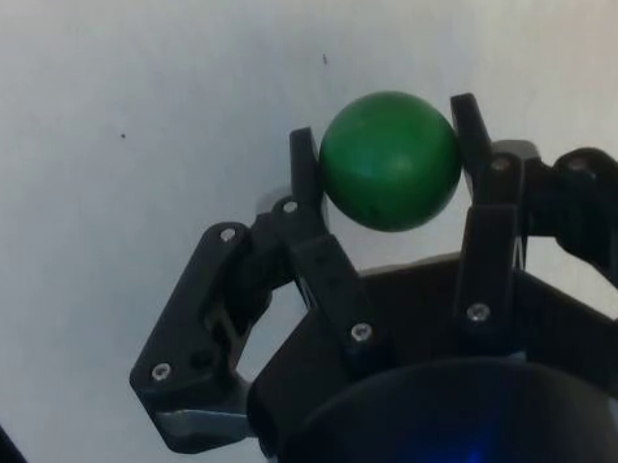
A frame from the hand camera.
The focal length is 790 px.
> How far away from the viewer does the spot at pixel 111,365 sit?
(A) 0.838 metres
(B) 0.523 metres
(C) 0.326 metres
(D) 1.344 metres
B
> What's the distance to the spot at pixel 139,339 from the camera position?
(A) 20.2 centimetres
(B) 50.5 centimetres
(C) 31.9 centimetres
B
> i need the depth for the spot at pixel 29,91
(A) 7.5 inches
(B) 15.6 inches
B
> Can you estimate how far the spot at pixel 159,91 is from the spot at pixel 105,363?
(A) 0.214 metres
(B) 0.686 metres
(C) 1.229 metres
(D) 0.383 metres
A
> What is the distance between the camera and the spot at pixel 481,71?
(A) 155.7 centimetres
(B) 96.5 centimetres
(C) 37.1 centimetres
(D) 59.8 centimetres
C
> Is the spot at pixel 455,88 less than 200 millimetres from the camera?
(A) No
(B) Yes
A
